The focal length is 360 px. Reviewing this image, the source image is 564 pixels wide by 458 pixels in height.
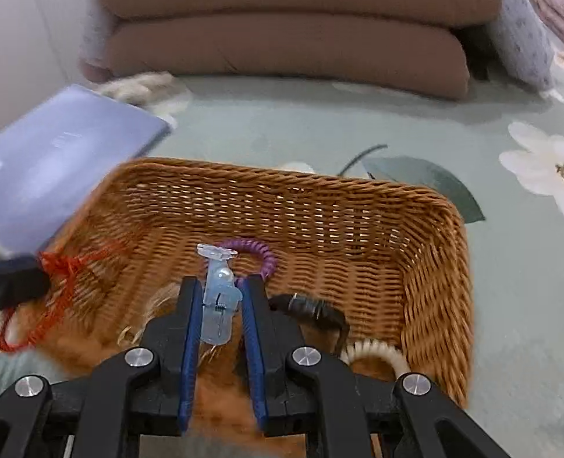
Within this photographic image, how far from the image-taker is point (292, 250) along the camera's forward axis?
0.295m

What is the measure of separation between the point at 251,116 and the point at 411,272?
0.982ft

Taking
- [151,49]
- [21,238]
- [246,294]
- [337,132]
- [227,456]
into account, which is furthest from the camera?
[151,49]

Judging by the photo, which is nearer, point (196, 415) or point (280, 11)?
point (196, 415)

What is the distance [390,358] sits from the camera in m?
0.217

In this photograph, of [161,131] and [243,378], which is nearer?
[243,378]

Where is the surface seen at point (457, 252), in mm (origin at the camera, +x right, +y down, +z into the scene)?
(117, 17, 219)

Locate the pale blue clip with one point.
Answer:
[219,294]

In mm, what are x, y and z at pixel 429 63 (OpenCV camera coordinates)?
(221, -226, 445)

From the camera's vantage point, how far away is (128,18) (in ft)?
1.676

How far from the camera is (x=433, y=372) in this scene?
18.6cm

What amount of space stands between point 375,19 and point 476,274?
1.215ft

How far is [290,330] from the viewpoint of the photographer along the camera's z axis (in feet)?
0.329

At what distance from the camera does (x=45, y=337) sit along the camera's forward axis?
0.192 metres

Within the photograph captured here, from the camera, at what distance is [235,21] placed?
1.543ft

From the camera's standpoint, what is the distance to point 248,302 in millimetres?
110

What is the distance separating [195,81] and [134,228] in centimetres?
33.9

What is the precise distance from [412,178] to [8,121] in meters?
1.234
